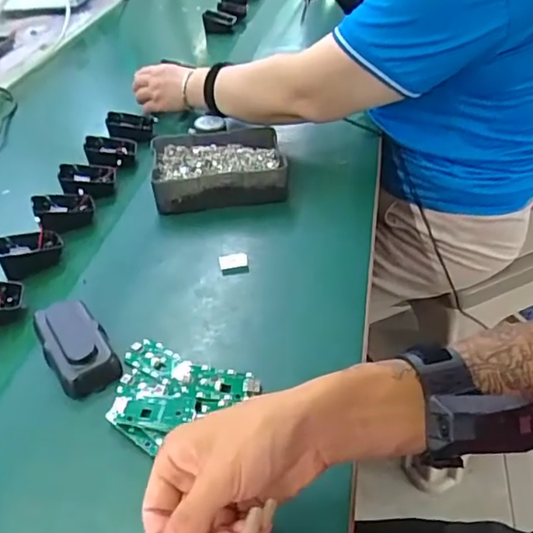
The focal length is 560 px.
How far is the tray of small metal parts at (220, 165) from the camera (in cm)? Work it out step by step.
Edge pixels: (151, 178), (288, 162)
Actual span ≈ 17.3 cm
Span in the image = √((288 - 151)² + (178 - 162)²) = 138 px
Depth = focal length × actual span / span in the image = 560 × 17.3 / 138 = 70.2 cm
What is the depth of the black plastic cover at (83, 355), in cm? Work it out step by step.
Edge pixels: (53, 303), (98, 391)
Actual span ≈ 8.6 cm
Span in the image = √((98 - 53)² + (391 - 303)²) = 99 px
Depth = focal length × actual span / span in the image = 560 × 8.6 / 99 = 48.6 cm
